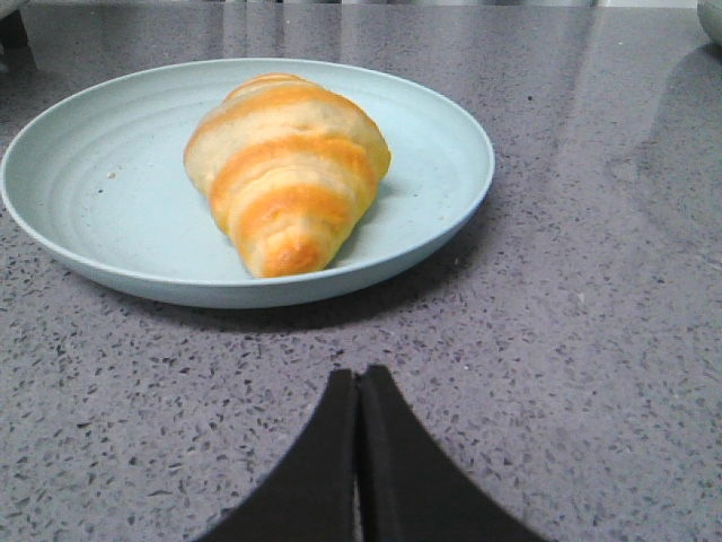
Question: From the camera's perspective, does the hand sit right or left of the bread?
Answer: right

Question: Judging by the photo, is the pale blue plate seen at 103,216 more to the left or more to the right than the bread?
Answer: left

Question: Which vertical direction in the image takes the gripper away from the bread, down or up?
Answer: down

